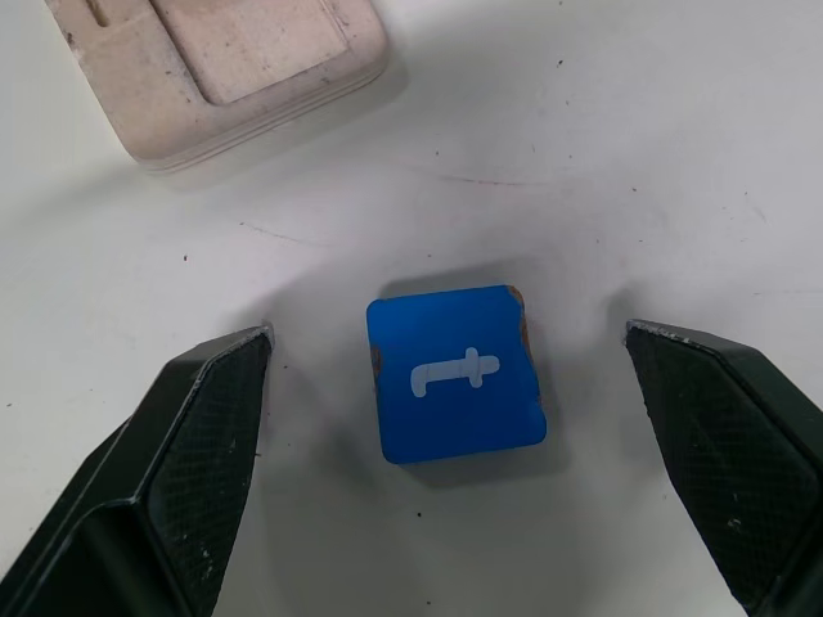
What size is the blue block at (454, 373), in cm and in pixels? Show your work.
Physical size ≈ 2.9 cm
Opposite edges: (443, 292), (466, 452)
Size in pixels = √((466 − 443)² + (452 − 292)²) = 162 px
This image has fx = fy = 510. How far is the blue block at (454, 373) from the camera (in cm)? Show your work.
Distance from the camera = focal length × physical size / size in pixels = 510 × 2.9 / 162 = 9.1 cm
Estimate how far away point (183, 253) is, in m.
0.109
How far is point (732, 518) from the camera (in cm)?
7.0
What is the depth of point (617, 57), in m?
0.127
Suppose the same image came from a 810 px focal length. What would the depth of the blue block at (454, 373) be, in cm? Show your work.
Distance from the camera = focal length × physical size / size in pixels = 810 × 2.9 / 162 = 14.5 cm
